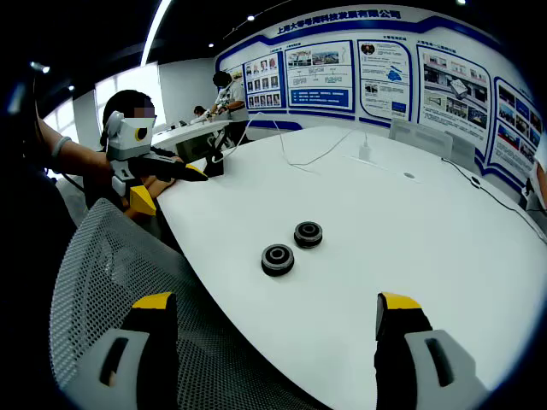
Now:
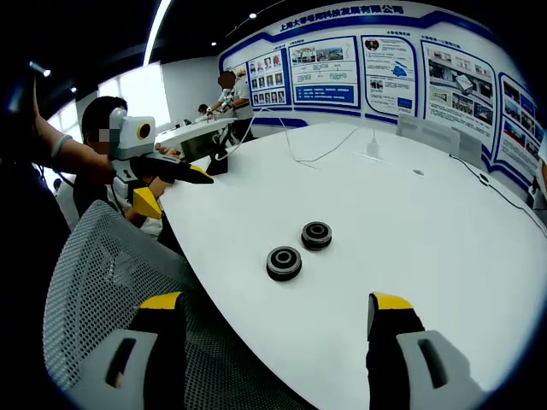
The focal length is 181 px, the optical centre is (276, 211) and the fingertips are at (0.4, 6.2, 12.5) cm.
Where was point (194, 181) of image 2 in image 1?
[190, 179]
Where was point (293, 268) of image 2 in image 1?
[286, 264]
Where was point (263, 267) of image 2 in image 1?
[258, 264]
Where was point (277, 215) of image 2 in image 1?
[271, 216]
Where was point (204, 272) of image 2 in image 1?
[203, 269]
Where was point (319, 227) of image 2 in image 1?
[310, 226]
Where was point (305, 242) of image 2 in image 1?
[297, 240]
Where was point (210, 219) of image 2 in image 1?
[207, 219]
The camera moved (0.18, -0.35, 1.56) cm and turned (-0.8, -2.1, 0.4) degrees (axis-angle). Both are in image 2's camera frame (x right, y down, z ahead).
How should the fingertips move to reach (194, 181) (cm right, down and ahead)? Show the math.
In image 1: (190, 179)
Lens distortion: small
Without the rotation = (190, 179) rotated by (0.8, 2.1, -0.4) degrees = (198, 178)
Shift in x = 198 - 194 = 4 px, too small to triangulate
Depth ≈ 25.2 cm
Right of the camera ≈ -12.5 cm
Down from the camera ≈ -4.5 cm
From the fingertips = (right, down, depth) - fingertips = (-12.5, -4.5, 25.2) - (0.4, 6.2, 12.5) = (-12.9, -10.7, 12.7) cm
Between the fingers? no
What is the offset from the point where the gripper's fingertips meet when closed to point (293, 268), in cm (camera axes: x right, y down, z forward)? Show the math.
In image 1: (286, 264)
Lens distortion: small
Without the rotation = (286, 264) rotated by (0.8, 2.1, -0.4) degrees = (293, 261)
Shift in y = 261 - 268 = -7 px, too small to triangulate
Depth ≈ 20.0 cm
Right of the camera ≈ 1.9 cm
Down from the camera ≈ 6.5 cm
From the fingertips = (right, down, depth) - fingertips = (1.9, 6.5, 20.0) - (0.4, 6.2, 12.5) = (1.5, 0.3, 7.5) cm
Between the fingers? no
